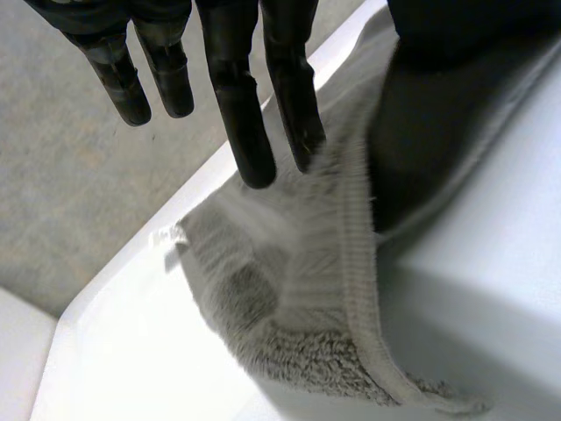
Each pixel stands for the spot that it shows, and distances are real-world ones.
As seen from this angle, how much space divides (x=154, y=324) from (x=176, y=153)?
0.395m

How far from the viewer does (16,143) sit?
0.552 m

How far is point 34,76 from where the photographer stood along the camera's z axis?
1.794ft

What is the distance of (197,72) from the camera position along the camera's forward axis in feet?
2.150

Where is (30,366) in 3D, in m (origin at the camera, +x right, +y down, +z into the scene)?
(-0.340, 0.207, 0.461)

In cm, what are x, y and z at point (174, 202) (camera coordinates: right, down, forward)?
(-19.7, -2.1, 63.7)

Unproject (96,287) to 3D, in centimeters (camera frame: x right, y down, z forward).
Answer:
(-31.3, 12.5, 58.1)

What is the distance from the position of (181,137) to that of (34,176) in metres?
0.255

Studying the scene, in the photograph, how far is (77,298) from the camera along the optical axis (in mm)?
611

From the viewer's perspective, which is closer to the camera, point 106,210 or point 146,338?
point 146,338

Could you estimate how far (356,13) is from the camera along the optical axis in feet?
2.471

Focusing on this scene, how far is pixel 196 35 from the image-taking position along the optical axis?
642 millimetres

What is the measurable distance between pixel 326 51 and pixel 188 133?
323 millimetres

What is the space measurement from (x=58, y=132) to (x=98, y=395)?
445 mm

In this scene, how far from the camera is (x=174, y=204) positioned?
2.045 feet

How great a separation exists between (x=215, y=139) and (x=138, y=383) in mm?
495

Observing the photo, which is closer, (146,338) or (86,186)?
(146,338)

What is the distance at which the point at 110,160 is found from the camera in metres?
0.616

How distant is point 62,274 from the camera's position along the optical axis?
61.6 centimetres

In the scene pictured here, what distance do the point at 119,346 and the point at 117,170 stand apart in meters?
0.359
